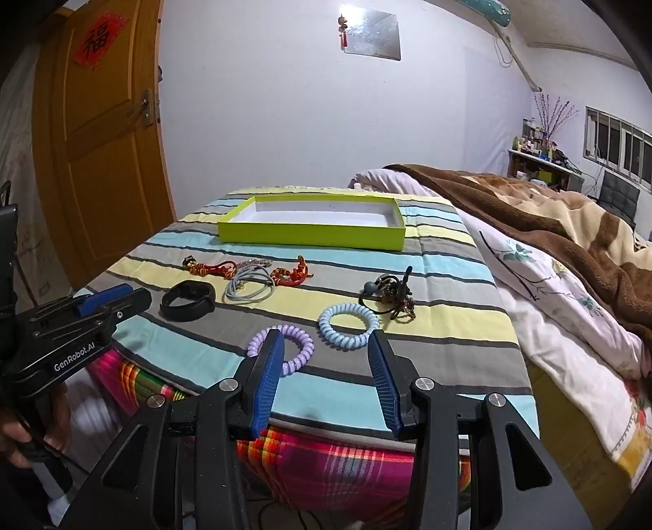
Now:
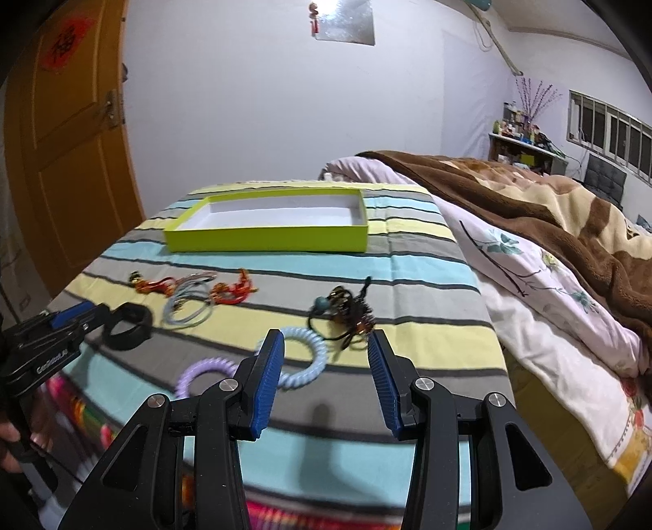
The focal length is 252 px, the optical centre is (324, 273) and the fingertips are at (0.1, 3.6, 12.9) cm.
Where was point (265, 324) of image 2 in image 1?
[323, 302]
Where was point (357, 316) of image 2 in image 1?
[402, 296]
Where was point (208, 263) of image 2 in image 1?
[262, 253]
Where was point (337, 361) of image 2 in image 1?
[386, 330]
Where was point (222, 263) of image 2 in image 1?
[275, 253]
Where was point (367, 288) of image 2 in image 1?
[408, 276]
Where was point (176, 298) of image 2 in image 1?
[237, 278]
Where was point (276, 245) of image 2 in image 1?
[322, 241]
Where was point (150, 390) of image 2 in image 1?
[216, 355]
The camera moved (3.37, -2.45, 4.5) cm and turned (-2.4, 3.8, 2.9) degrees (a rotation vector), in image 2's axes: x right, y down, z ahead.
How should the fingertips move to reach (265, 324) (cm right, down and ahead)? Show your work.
In image 1: (323, 302)
Lens distortion: small
Corrected for the turn = (323, 302) rotated by (2.4, -3.8, -2.9) degrees = (308, 292)
Disparity in x = 308 − 265 = 43 px
Pixels from centre = 308 − 324 = -16 px
Depth = (focal length × move right − pixels from centre × move ahead) / disparity = (252 × 3.37 − (-16) × 4.5) / 43 = (849.24 − (-72)) / 43 = 921.24 / 43 = 21.4 cm
Right of the camera ≈ -5.2 cm
Down from the camera ≈ 4.5 cm
From the fingertips = (right, down, depth) − fingertips = (-5.2, 4.5, 21.4) − (0.1, 3.6, 12.9) = (-5.3, 0.9, 8.5) cm
Would closing now pinch that exact spot? no
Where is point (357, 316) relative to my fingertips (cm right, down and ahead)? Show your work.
In image 1: (402, 296)
Lens distortion: small
Corrected for the turn = (402, 296) rotated by (2.4, -3.8, -2.9) degrees = (385, 282)
Disparity in y = 282 − 316 = -34 px
Pixels from centre = 282 − 273 = 9 px
Depth = (focal length × move down − pixels from centre × move ahead) / disparity = (252 × (-2.45) − 9 × 4.5) / (-34) = (-617.4 − 40.5) / (-34) = -657.9 / (-34) = 19.3 cm
Right of the camera = (x − centre x) × depth / focal length = (357 − 324) × 19.3 / 252 = 2.5 cm
Down from the camera = (y − centre y) × depth / focal length = (316 − 273) × 19.3 / 252 = 3.3 cm
From the fingertips = (right, down, depth) − fingertips = (2.5, 3.3, 19.3) − (0.1, 3.6, 12.9) = (2.4, -0.3, 6.4) cm
Would closing now pinch that exact spot? no
